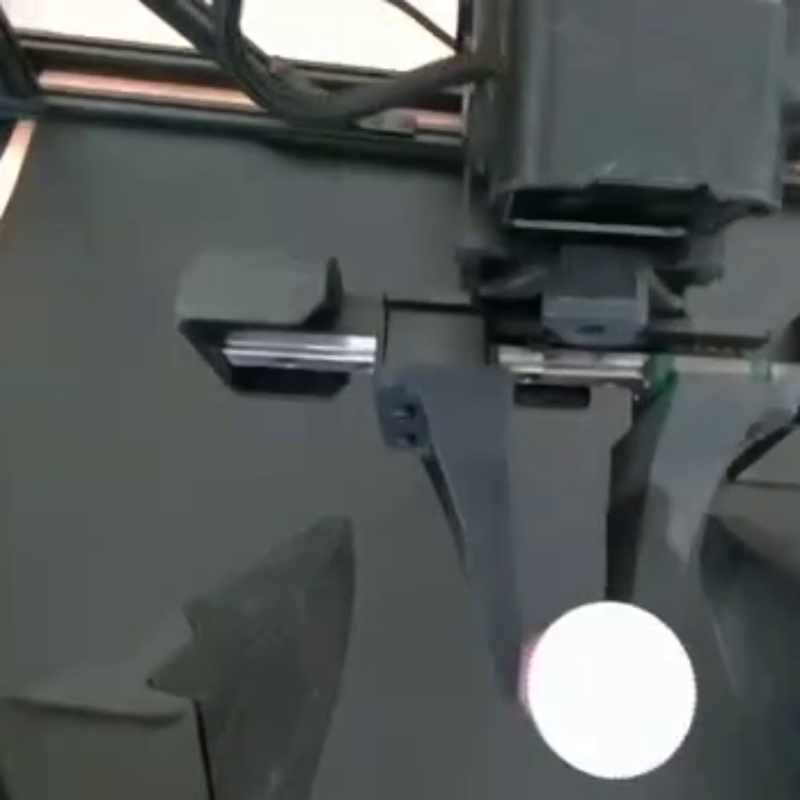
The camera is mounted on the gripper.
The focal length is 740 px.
Query: Any idea how wide the white cap is, in cm?
Result: 2.7 cm.
